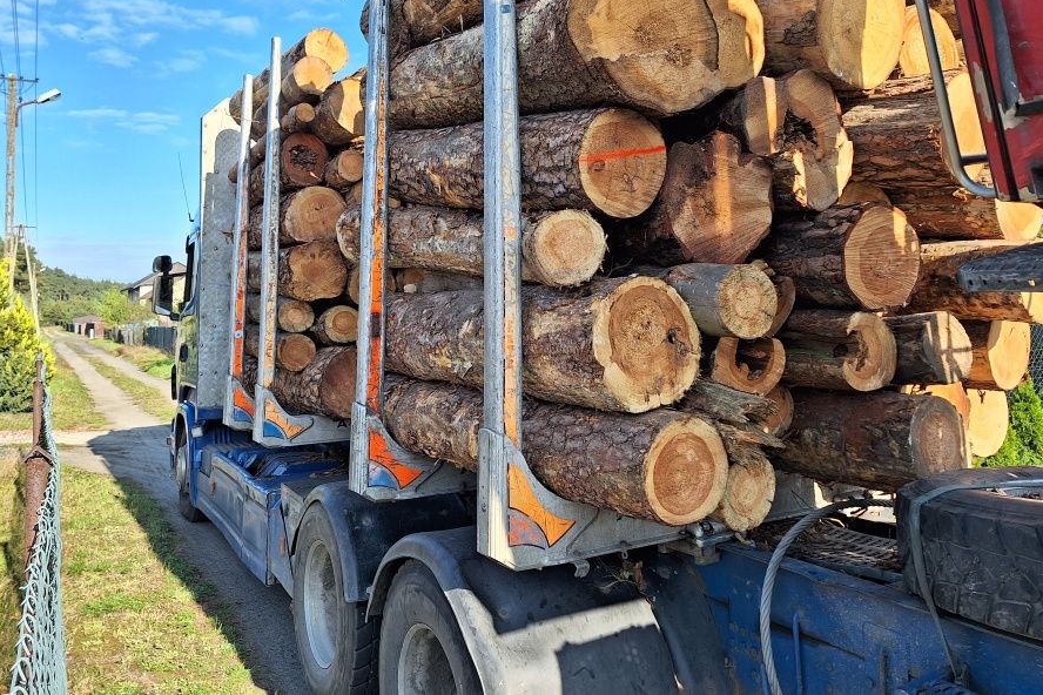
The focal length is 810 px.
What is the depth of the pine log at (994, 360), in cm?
327.3
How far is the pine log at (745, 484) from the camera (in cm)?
260.7
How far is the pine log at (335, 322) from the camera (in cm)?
536.7
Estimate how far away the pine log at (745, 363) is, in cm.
282.4
